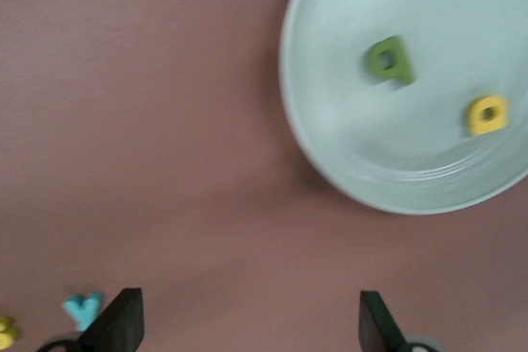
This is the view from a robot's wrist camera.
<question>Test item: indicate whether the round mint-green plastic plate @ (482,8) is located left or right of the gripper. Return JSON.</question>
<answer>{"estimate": "right"}</answer>
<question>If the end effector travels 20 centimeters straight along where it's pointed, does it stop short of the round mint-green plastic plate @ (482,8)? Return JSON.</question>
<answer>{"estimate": false}</answer>
